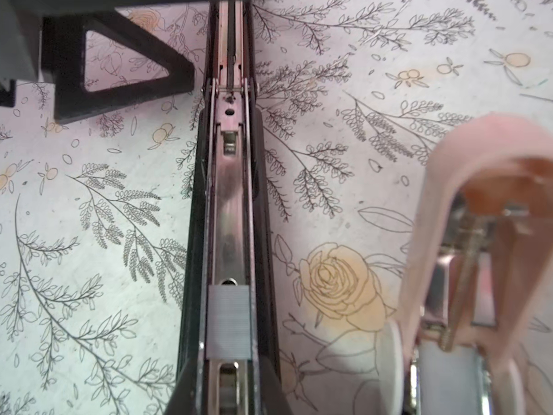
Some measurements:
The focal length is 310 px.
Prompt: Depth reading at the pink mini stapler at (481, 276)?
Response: 8.2 centimetres.

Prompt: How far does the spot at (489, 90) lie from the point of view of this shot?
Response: 14.7 centimetres.

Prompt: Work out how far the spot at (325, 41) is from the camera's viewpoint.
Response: 17.6 centimetres.

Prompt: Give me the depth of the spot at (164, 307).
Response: 12.6 centimetres.

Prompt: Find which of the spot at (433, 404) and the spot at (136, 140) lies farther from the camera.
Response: The spot at (136, 140).

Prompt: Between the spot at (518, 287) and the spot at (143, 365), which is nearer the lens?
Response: The spot at (518, 287).

